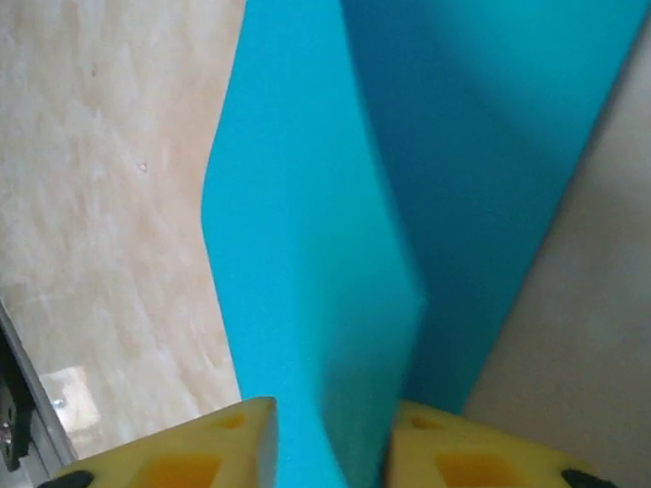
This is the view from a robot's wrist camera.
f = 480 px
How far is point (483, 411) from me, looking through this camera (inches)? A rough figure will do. Point (483, 411) sits about 4 in away.
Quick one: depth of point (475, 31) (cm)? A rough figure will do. 8 cm from the camera.
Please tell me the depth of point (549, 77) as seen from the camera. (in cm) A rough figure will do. Estimated at 8 cm.
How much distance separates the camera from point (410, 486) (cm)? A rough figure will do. About 6 cm.
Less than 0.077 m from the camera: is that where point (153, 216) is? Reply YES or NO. NO
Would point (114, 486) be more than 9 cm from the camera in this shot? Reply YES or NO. NO
